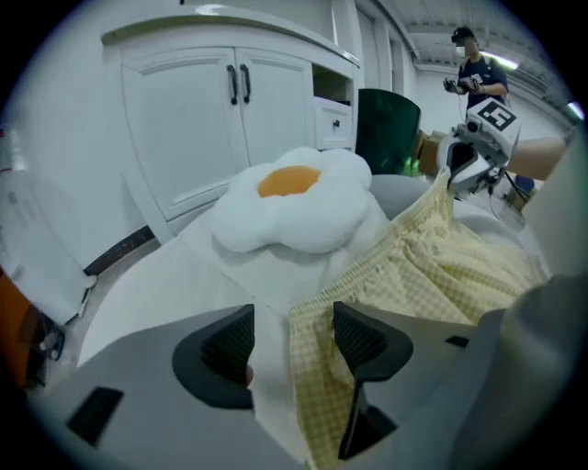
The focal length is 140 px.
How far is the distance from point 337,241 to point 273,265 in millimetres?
87

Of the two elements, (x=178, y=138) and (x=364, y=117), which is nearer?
(x=178, y=138)

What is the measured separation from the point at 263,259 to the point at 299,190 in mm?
123

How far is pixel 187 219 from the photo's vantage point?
34.1 cm

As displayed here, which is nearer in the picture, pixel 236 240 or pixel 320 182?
pixel 236 240

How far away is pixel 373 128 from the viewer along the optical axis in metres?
0.829

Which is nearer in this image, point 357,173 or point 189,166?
point 357,173

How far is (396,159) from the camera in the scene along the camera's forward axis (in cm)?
95.1

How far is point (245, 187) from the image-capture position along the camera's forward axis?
0.248m

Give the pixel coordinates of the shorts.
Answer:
[312,366]

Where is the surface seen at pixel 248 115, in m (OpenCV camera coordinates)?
(-0.129, -0.349, 0.311)

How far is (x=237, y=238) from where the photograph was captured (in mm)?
172

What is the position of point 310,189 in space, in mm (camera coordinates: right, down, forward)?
(27, -73, 206)

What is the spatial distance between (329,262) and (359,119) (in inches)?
48.33

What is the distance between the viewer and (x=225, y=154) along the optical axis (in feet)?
1.101

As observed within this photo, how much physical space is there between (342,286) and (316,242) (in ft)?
0.192

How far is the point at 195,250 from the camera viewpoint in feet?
0.655

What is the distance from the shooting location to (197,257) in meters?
0.189
